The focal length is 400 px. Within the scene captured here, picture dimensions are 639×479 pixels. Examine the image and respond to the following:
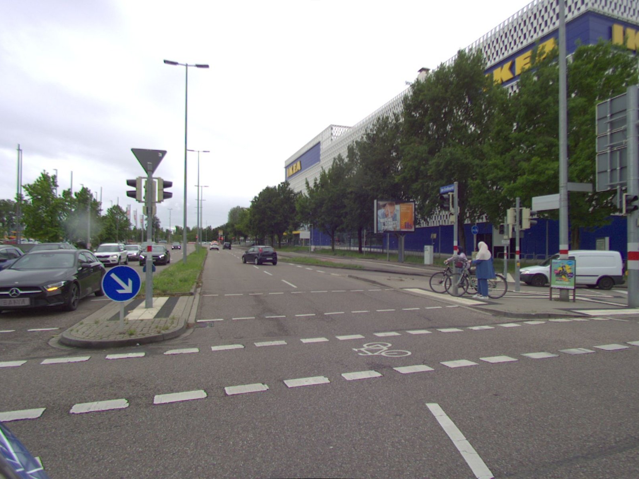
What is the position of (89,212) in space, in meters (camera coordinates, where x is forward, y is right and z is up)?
(64.22, -37.15, 4.26)

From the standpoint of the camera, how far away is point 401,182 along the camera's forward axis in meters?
39.3

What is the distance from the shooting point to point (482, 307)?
33.5 ft

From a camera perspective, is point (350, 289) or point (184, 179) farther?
point (184, 179)

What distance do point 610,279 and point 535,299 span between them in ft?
27.0

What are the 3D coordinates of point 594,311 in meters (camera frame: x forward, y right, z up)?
(10.14, 6.98, -1.77)

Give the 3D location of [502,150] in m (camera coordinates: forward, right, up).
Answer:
(28.35, 13.00, 6.13)

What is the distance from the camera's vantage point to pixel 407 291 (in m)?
14.0

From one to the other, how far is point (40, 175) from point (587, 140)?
5910cm

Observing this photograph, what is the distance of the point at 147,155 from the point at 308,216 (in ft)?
196

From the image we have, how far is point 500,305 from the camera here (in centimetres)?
1028

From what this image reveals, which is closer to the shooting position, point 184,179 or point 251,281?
point 251,281

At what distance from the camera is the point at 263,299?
11.7m

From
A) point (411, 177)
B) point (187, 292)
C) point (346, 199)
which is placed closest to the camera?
point (187, 292)

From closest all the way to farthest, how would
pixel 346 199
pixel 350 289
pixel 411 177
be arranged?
pixel 350 289 < pixel 411 177 < pixel 346 199

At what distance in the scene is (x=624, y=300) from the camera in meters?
13.0

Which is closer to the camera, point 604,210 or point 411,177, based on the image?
point 604,210

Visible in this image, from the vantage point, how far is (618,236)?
40.2 meters

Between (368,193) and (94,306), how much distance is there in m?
38.3

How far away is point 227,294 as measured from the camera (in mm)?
12681

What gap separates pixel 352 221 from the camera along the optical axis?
50014 millimetres

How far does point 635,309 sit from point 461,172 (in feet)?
75.0

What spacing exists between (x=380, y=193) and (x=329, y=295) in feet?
108
